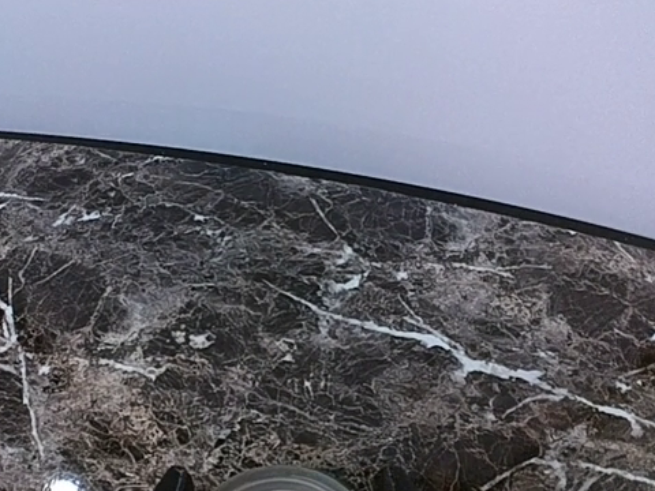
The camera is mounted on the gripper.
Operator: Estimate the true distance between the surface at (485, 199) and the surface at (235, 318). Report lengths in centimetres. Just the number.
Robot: 25.2
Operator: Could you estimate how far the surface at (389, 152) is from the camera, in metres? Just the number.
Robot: 0.400
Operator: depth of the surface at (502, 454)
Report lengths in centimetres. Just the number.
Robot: 24.3
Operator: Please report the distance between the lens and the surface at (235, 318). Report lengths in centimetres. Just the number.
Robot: 29.8
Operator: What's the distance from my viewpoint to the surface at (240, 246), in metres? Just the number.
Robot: 0.339
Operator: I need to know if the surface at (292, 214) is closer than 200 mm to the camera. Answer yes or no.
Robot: no
